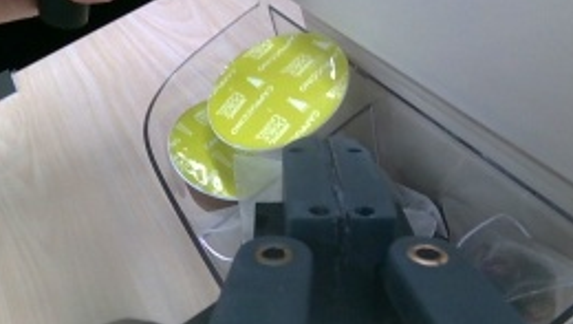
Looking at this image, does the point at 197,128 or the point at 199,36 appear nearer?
the point at 197,128

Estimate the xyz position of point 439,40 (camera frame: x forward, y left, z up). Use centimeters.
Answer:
(12.3, -3.9, 3.1)

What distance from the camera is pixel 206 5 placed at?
1.490 ft

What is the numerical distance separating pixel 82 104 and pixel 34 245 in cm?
13.6

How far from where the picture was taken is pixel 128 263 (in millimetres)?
277

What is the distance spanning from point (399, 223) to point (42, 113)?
1.267ft

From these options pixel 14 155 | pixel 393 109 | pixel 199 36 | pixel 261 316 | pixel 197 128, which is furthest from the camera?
pixel 199 36

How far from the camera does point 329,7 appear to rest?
6.33 inches

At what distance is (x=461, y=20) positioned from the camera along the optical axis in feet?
0.372

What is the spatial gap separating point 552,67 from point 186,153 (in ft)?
0.423

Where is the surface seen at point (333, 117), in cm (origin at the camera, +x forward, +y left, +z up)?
(15.9, -1.6, 1.5)

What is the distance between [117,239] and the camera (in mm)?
290

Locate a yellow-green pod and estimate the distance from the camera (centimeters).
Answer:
(280,91), 16.5 centimeters

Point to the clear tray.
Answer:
(164, 124)

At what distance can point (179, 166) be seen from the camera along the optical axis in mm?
182

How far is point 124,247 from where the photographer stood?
0.933 ft

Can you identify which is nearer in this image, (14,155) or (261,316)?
(261,316)

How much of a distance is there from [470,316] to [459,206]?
97 millimetres

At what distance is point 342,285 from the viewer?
0.084 meters
